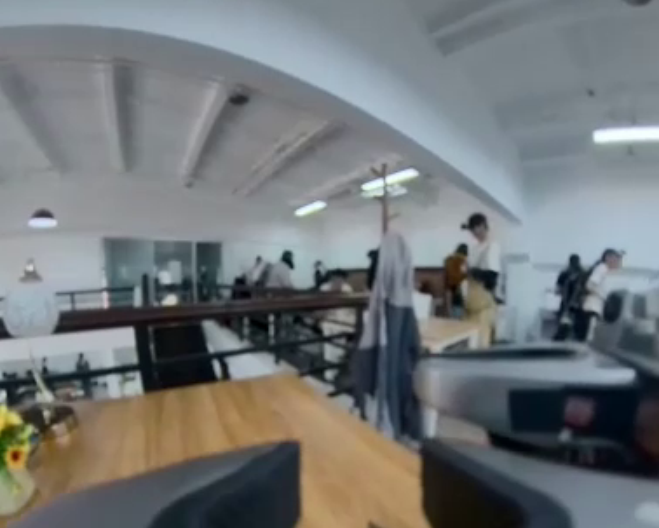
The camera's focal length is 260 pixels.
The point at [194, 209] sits 595 centimetres from the camera.
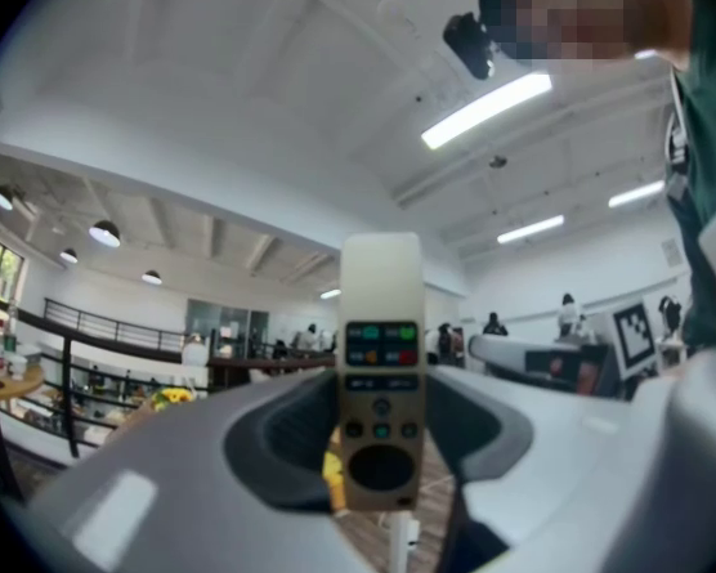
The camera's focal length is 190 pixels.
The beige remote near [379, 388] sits 10 centimetres from the camera.
